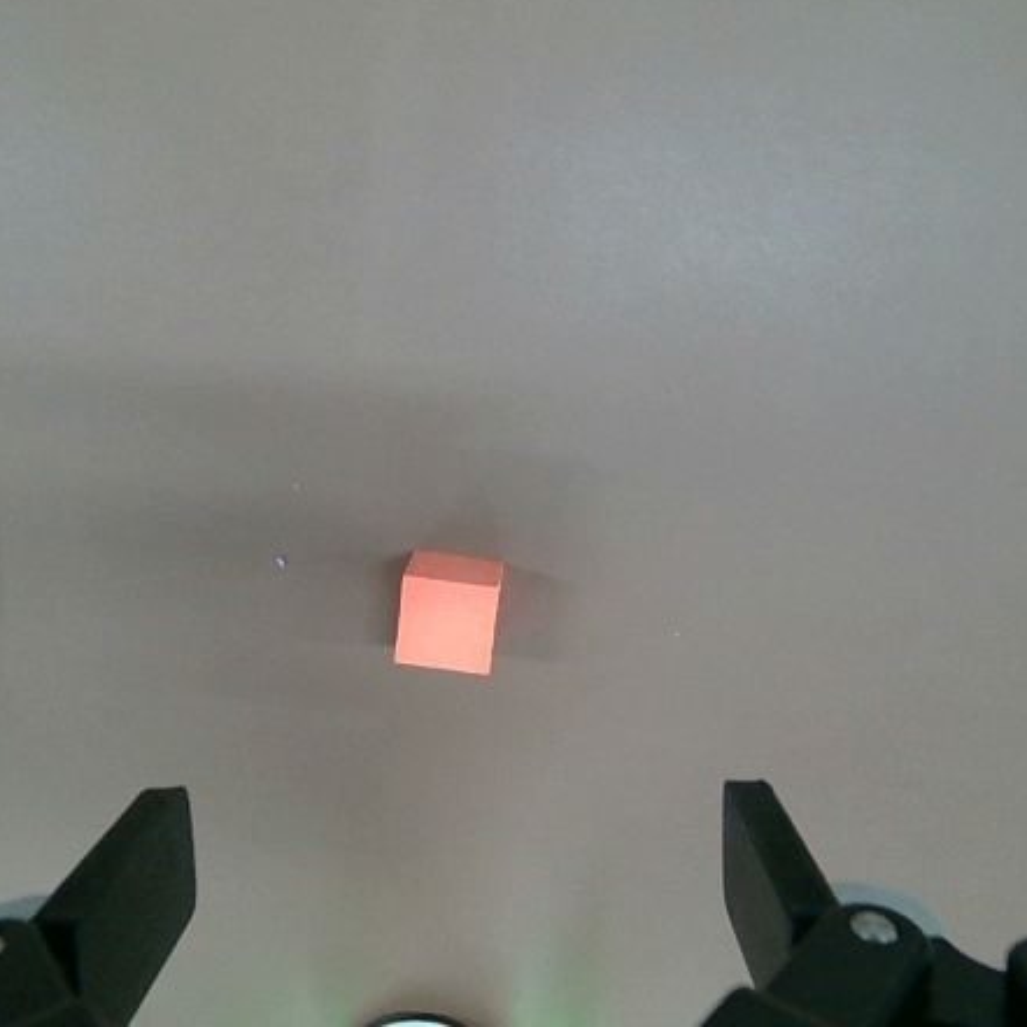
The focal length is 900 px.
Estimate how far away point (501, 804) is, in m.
0.665
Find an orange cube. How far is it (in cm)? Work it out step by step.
Location: (448, 606)
Edge pixels: (441, 667), (456, 556)
Size in pixels = sqrt((456 - 441)^2 + (667 - 556)^2) = 112 px
Physical size: about 7.4 cm
Depth = focal length * physical size / size in pixels = 900 * 7.4 / 112 = 59.5 cm
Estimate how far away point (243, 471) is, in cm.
62.0
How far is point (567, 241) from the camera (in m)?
0.582
